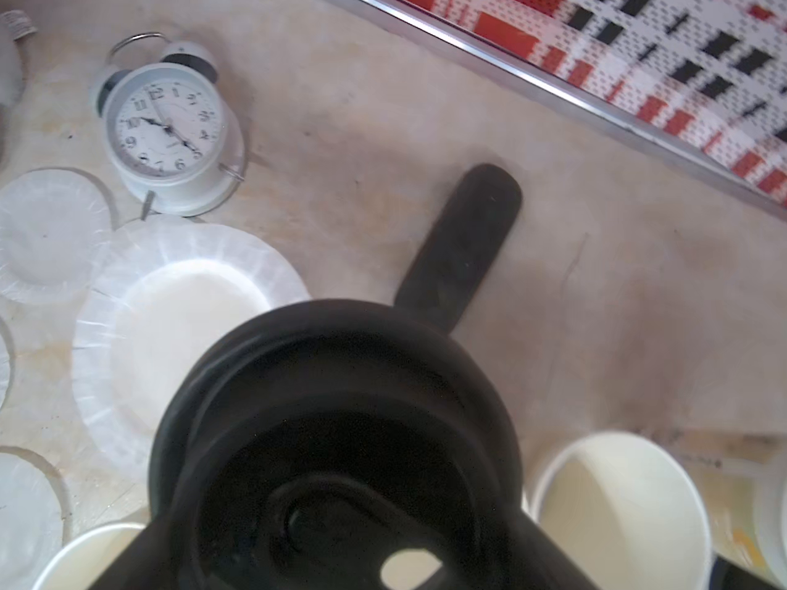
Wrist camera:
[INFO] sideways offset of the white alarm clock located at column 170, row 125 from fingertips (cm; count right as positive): -14.2
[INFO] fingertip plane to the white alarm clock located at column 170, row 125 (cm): 31.8
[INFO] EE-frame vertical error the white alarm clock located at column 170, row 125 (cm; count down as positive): -6.0
